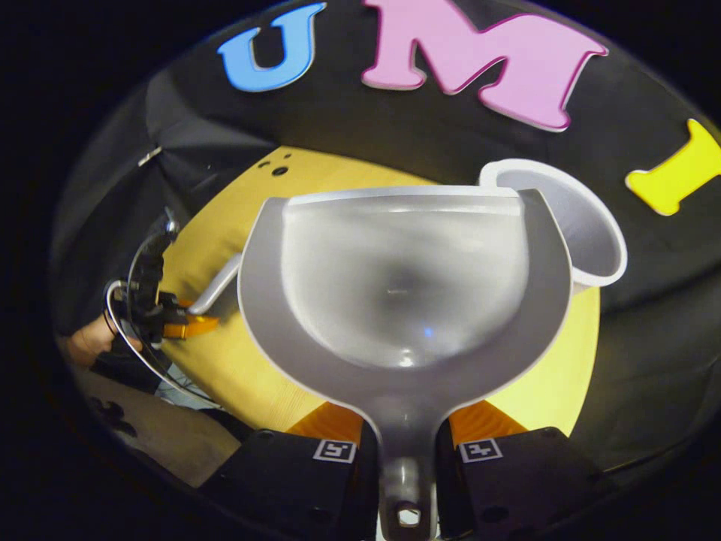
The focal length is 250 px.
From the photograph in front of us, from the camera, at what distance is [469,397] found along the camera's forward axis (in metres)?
0.094

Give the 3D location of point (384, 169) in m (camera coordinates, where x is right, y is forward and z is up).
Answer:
(0.057, 0.625, 0.325)

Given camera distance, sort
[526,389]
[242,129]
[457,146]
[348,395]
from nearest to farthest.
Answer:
[348,395] < [526,389] < [457,146] < [242,129]

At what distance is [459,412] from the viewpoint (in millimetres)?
88

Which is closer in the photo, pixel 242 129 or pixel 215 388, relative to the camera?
pixel 215 388

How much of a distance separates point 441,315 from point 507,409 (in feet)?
1.057

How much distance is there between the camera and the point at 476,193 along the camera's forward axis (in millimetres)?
151

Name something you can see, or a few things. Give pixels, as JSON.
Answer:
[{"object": "broom", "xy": [215, 284]}]

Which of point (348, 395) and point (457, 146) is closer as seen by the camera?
point (348, 395)

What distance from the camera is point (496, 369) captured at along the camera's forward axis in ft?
0.349

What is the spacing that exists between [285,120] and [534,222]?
704 mm

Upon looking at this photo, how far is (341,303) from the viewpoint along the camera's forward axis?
169 mm

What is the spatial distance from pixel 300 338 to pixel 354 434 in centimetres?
8.6

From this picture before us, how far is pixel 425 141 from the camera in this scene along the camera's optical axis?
442 mm

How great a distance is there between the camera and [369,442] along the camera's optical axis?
74mm

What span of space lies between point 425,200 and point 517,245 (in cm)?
7.8

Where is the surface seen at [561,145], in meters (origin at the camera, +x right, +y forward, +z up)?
(0.325, 0.246, 0.253)

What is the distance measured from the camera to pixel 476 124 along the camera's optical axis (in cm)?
32.5
